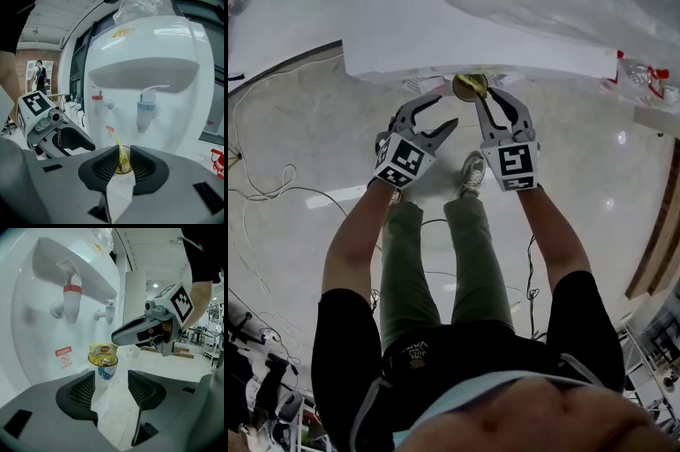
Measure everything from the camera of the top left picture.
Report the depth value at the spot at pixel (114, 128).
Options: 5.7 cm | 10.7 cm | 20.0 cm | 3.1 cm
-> 20.0 cm
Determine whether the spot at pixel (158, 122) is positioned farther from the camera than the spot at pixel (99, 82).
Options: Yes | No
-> No
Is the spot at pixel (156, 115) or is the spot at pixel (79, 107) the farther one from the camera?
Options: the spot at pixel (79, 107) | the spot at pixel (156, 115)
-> the spot at pixel (79, 107)
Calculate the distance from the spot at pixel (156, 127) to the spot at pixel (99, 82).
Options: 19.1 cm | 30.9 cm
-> 19.1 cm
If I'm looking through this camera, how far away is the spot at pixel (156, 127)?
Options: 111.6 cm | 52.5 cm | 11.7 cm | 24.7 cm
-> 11.7 cm
